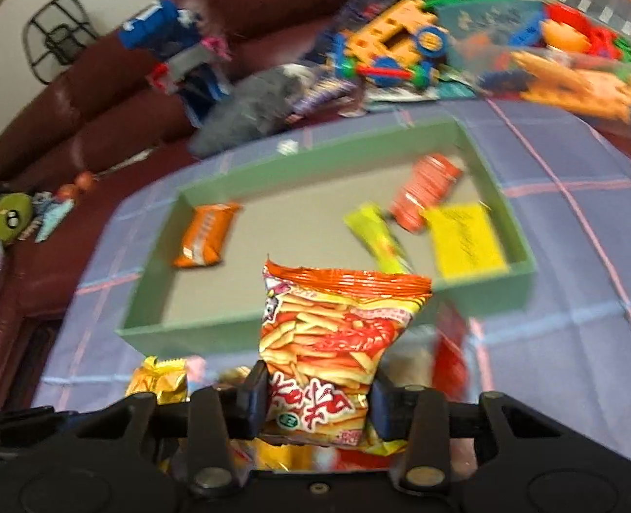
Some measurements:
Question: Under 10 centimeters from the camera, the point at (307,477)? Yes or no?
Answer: Yes

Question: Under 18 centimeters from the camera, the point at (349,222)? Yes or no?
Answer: No

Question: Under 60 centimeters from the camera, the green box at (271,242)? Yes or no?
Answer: Yes

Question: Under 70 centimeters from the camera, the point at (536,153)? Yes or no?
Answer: Yes

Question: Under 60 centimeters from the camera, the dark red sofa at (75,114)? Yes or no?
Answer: No

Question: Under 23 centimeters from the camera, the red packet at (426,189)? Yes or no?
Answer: No

